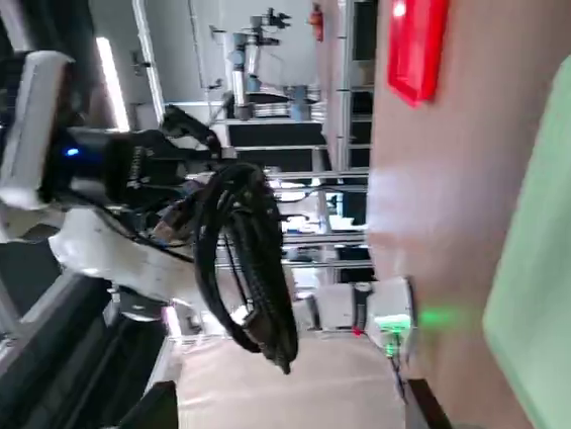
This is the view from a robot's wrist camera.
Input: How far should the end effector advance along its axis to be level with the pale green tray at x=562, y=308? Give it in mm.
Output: Roughly 247 mm.
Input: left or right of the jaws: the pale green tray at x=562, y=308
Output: Hmm, right.
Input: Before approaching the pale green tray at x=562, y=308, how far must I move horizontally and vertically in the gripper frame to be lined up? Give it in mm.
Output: It's 265 mm right and 40 mm down.
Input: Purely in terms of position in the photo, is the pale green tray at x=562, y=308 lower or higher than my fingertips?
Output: In the photo, the pale green tray at x=562, y=308 appears higher than the fingertips.
